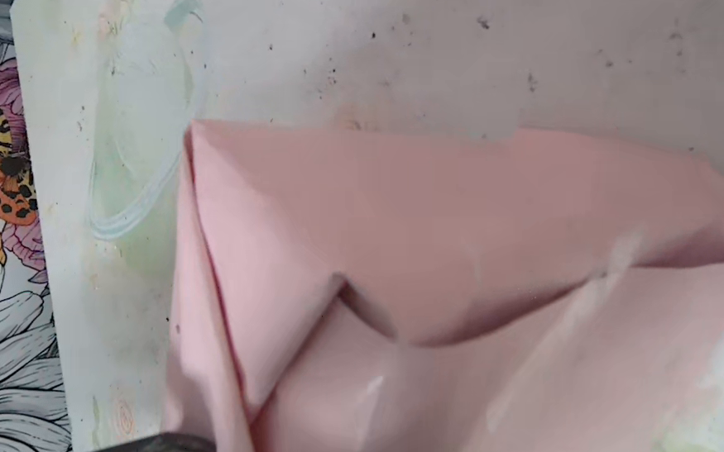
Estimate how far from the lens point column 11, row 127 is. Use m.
about 0.705 meters
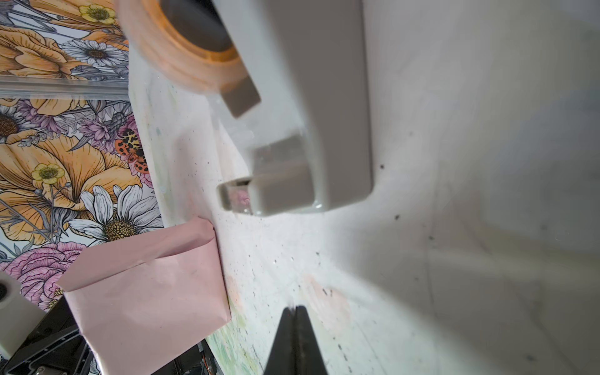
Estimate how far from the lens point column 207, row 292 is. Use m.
about 0.263 meters
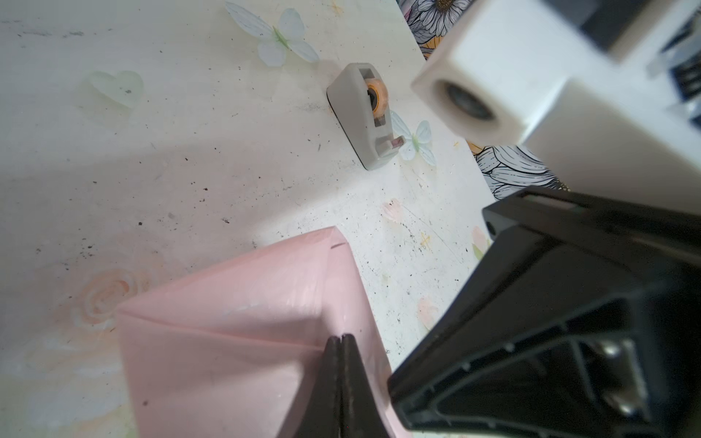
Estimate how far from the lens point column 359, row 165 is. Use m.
about 0.323 meters
